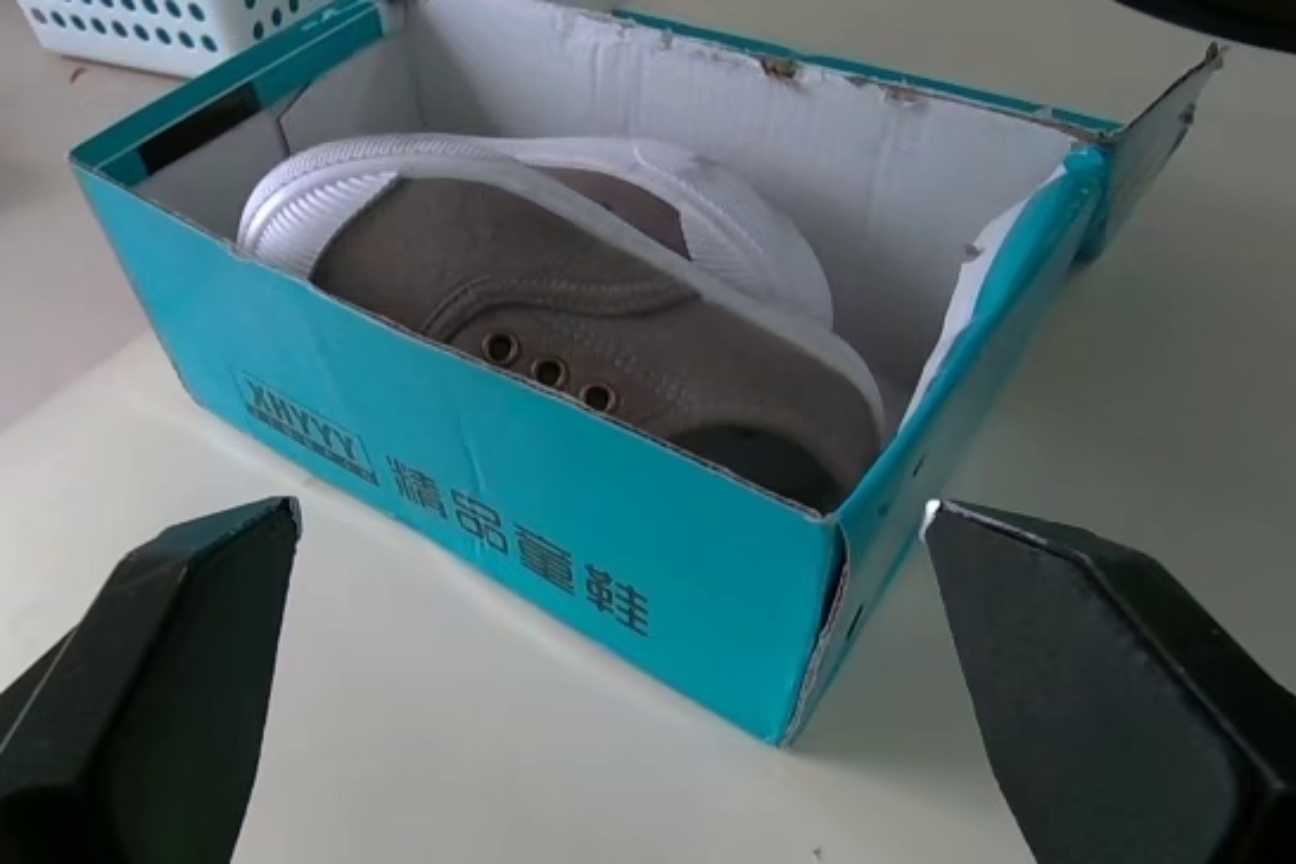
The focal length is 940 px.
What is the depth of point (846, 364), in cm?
21.1
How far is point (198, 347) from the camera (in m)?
0.26
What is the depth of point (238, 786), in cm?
8.1
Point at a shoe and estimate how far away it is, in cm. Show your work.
Location: (554, 269)
Endpoints: (332, 144), (876, 388)
Apparent span = sqrt((876 - 332)^2 + (388 - 144)^2) = 596 px
Real span ≈ 13.9 cm
Depth = focal length * real span / apparent span = 940 * 13.9 / 596 = 21.9 cm
